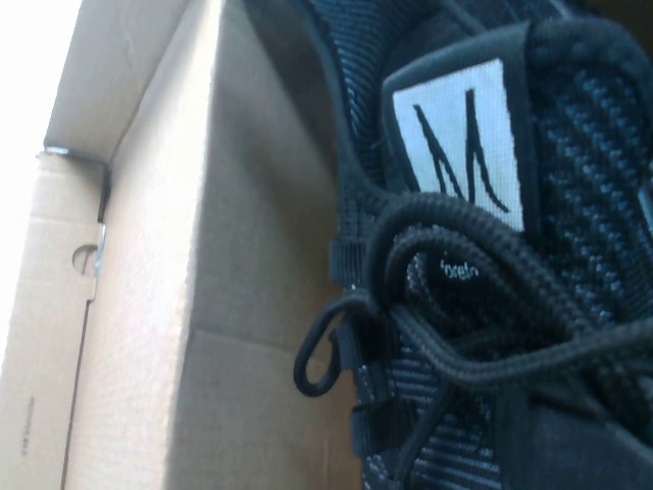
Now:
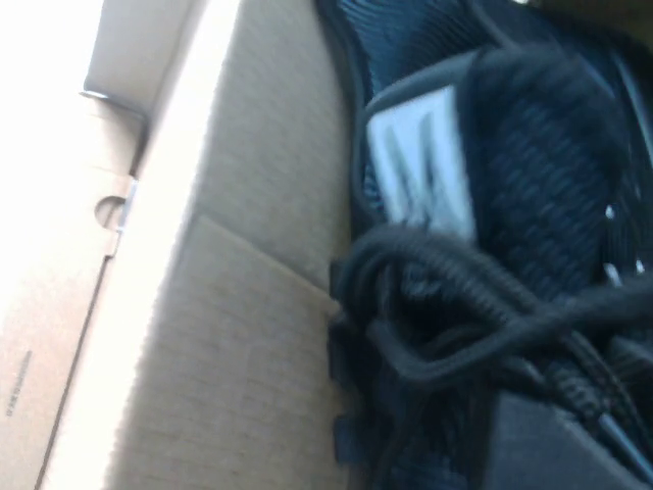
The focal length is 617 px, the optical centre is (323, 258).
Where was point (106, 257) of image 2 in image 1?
[88, 302]
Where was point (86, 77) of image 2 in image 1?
[45, 135]
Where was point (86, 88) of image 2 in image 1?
[46, 146]
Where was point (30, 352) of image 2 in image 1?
[33, 398]
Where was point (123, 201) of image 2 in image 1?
[96, 247]
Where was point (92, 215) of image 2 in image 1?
[69, 265]
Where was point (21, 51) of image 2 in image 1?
out of view
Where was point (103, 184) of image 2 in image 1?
[76, 235]
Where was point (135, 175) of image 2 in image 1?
[103, 221]
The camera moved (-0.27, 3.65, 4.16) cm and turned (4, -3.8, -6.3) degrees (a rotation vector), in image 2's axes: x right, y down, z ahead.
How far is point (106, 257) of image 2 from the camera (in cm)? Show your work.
Match in image 1: (88, 302)
Lens distortion: small
Without the rotation = (88, 302) rotated by (-4, 3.8, 6.3) degrees = (127, 321)
Disparity in y = 321 − 257 = 64 px
Pixels from centre = 321 − 258 = 63 px
Depth = (focal length × move down − pixels from centre × move ahead) / disparity = (617 × 3.65 − 63 × 4.16) / 64 = (2252.05 − 262.08) / 64 = 1989.97 / 64 = 31.1 cm
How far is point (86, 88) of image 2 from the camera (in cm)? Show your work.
Match in image 1: (46, 146)
Lens distortion: small
Without the rotation = (46, 146) rotated by (-4, 3.8, 6.3) degrees = (108, 166)
Disparity in y = 166 − 88 = 78 px
Pixels from centre = 166 − 258 = -92 px
Depth = (focal length × move down − pixels from centre × move ahead) / disparity = (617 × 3.65 − (-92) × 4.16) / 78 = (2252.05 − (-382.72)) / 78 = 2634.77 / 78 = 33.8 cm
